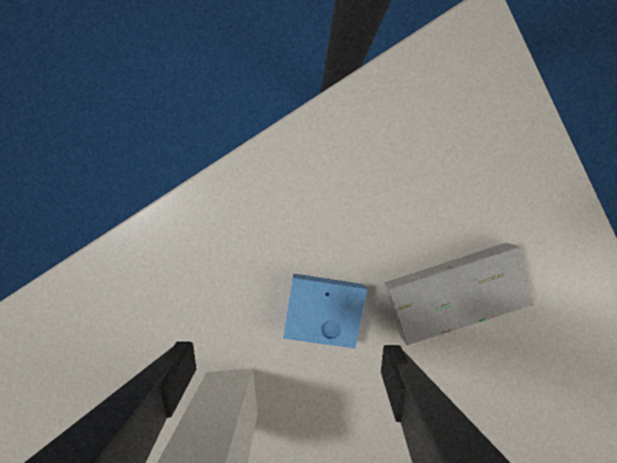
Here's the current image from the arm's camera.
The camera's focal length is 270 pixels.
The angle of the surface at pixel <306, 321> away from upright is 90°.
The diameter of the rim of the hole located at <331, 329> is 2 centimetres.
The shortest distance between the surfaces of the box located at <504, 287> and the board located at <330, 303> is 2 centimetres.
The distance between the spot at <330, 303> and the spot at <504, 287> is 15 centimetres.
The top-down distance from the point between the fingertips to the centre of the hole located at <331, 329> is 5 centimetres.
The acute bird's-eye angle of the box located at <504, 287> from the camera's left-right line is 19°.
